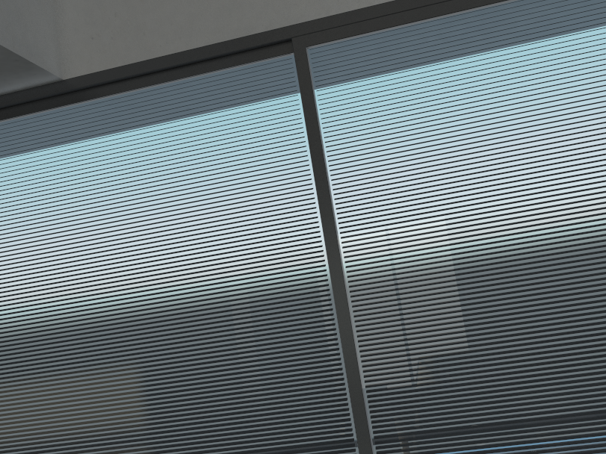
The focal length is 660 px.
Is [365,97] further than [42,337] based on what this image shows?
No

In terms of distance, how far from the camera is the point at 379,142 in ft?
8.16

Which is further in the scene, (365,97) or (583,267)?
(365,97)

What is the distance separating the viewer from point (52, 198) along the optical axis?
274 cm

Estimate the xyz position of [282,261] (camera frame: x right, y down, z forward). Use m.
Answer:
(-0.08, 0.13, 2.54)

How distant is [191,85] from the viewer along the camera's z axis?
105 inches

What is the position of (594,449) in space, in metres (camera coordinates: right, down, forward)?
(0.99, 0.76, 2.27)

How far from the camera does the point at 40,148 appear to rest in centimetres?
277

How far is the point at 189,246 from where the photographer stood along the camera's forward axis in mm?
2580

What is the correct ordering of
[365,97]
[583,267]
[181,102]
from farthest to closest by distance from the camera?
[181,102] → [365,97] → [583,267]

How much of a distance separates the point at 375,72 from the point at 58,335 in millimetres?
1647

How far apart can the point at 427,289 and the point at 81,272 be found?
4.55ft

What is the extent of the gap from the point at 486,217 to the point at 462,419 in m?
0.72

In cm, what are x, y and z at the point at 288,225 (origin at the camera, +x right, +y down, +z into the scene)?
(-6, -1, 255)

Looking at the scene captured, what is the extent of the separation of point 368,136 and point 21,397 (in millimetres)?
1753

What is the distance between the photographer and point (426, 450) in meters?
2.37

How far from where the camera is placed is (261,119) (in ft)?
8.55

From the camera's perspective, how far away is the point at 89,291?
2644 millimetres

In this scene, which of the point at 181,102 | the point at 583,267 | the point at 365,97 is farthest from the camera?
the point at 181,102

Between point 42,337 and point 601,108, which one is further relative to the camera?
point 42,337

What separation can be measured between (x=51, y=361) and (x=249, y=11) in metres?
1.61

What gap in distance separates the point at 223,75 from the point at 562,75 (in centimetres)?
127

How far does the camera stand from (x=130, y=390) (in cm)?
262
